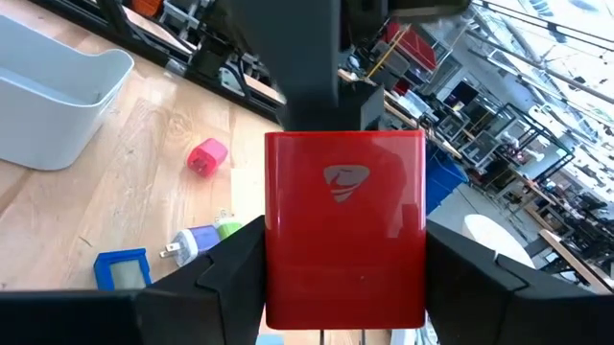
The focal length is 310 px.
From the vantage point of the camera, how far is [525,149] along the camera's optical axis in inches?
188.74

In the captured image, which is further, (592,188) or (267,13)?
(592,188)

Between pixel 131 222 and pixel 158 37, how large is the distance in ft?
1.341

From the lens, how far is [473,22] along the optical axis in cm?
482.7

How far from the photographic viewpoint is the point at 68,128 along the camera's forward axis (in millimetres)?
246

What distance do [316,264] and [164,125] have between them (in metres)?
0.397

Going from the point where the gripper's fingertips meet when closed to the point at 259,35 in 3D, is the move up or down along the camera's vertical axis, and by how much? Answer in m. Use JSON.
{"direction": "up", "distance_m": 0.052}

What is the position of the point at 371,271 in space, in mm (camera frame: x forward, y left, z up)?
(83, -17, -26)

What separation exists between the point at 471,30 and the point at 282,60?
232.29 inches

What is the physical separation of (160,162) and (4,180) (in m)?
0.138

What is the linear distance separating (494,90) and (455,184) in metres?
2.620

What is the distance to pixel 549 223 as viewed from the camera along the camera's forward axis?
174.78 inches

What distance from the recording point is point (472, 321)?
0.068 metres

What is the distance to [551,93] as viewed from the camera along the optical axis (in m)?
4.578

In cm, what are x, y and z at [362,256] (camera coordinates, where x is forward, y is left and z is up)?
(8.3, -1.4, -2.2)

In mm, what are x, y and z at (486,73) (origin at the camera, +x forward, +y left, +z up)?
(4885, -2825, 1610)

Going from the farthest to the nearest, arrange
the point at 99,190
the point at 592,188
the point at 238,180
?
the point at 592,188, the point at 238,180, the point at 99,190

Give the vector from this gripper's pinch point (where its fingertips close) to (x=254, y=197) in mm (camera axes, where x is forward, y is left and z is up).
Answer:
(311, 84, -13)

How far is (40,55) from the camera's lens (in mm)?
313

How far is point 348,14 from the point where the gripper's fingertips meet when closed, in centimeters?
10.9

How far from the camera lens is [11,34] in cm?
30.0

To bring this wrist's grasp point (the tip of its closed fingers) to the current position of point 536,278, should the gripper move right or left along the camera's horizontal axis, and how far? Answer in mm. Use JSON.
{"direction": "right", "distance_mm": 35}

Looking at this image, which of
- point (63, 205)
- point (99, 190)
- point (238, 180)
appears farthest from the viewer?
point (238, 180)

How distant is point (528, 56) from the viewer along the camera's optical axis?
460.8 centimetres

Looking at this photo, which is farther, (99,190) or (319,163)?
(99,190)

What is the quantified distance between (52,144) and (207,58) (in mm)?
346
